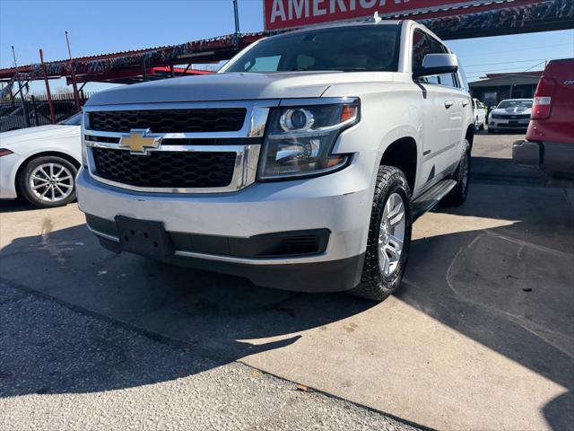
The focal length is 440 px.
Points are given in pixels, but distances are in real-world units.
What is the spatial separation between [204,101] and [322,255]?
98 centimetres

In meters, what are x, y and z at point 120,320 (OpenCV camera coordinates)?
(-1.04, 0.66, 2.76)

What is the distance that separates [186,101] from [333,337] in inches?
60.3

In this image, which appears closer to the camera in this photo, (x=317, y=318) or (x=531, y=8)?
(x=317, y=318)

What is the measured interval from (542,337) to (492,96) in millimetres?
47315

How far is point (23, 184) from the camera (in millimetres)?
5789

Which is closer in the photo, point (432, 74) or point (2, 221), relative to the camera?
point (432, 74)

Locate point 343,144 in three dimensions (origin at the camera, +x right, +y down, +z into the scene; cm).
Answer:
(28, -35, 217)

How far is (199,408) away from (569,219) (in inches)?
187

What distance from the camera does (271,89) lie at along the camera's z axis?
85.4 inches

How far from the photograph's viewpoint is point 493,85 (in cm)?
4369

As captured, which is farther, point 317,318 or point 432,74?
point 432,74

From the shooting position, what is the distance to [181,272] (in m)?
3.50

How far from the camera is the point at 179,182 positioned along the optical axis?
234 cm

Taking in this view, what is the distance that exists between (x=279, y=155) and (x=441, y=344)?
1.39 metres

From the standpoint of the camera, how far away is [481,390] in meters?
2.08

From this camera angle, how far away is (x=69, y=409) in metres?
1.98

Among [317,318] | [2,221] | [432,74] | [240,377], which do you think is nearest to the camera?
[240,377]

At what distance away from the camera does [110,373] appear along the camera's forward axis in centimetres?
223

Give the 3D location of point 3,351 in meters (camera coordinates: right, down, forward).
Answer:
(-1.58, 0.76, 2.45)

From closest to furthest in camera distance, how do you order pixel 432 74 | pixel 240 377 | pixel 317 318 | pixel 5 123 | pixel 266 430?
1. pixel 266 430
2. pixel 240 377
3. pixel 317 318
4. pixel 432 74
5. pixel 5 123

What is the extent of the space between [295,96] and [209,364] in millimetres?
1434

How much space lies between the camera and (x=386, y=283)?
2.79m
